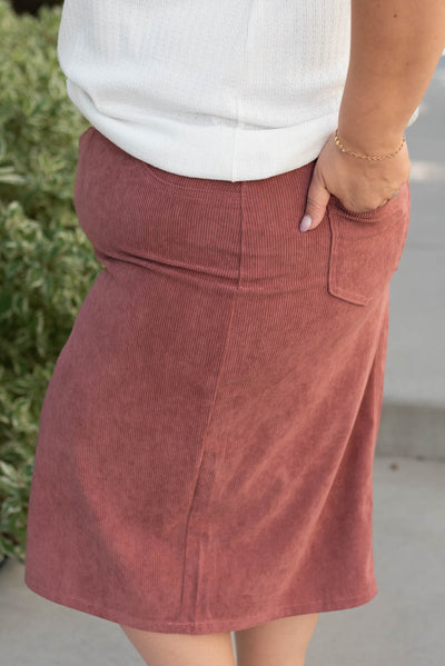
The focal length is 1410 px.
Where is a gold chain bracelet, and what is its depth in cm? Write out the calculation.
Position in the image: (366, 156)
Endpoints: (336, 143), (399, 151)
Size in the image = √((399 − 336)² + (151 − 143)²) = 64 px
Real size ≈ 6.2 cm
Distance = focal length × real size ÷ size in the image = 1410 × 6.2 ÷ 64 = 136.6 cm
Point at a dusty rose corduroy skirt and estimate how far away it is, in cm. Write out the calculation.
Position in the image: (213, 403)
Endpoints: (177, 629), (253, 180)
Size in the image = √((253 − 177)² + (629 − 180)²) = 455 px
Real size ≈ 48.0 cm
Distance = focal length × real size ÷ size in the image = 1410 × 48.0 ÷ 455 = 148.7 cm
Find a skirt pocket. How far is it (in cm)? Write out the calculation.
Position in the image: (366, 247)
Endpoints: (343, 299), (406, 181)
Size in the image = √((406 − 343)² + (299 − 181)²) = 134 px
Real size ≈ 13.7 cm
Distance = focal length × real size ÷ size in the image = 1410 × 13.7 ÷ 134 = 144.2 cm
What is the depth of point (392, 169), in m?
1.39
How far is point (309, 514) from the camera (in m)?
1.63
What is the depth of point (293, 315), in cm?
143.1
